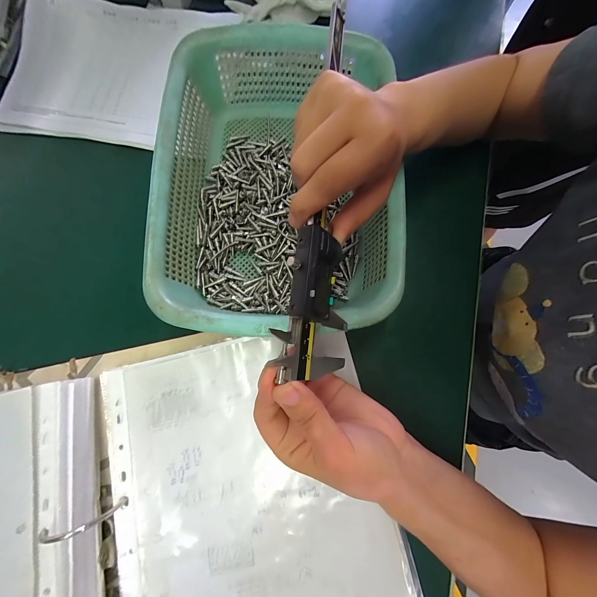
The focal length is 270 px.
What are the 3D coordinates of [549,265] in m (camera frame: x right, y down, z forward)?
(0.204, -0.027, 0.216)

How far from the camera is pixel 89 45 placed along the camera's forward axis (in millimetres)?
352

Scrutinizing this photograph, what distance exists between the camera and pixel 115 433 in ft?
0.81

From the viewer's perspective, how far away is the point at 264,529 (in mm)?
234

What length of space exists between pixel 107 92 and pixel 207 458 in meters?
0.46

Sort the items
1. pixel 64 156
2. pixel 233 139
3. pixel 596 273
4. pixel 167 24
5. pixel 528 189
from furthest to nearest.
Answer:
pixel 528 189 → pixel 64 156 → pixel 167 24 → pixel 233 139 → pixel 596 273

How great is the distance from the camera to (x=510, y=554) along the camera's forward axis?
188 mm

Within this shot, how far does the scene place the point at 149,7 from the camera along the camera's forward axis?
0.37m

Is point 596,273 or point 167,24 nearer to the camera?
point 596,273

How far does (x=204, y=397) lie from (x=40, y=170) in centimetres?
44.1

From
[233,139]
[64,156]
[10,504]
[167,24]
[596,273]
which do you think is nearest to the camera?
[596,273]

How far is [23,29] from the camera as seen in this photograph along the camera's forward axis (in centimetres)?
34.4

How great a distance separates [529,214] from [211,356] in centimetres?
71.2

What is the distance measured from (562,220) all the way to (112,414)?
42.7cm

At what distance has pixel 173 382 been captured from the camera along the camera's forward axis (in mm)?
257

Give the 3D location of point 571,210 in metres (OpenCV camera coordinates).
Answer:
(0.216, -0.070, 0.210)

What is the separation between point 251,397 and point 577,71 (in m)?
0.36

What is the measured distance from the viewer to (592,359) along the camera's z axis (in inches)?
7.24

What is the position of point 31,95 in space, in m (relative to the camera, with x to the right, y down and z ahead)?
(-0.347, -0.264, 0.345)

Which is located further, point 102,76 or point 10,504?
point 102,76

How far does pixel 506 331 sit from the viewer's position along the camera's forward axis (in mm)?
246

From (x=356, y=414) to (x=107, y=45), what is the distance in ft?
1.79

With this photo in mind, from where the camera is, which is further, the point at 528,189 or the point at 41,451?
the point at 528,189
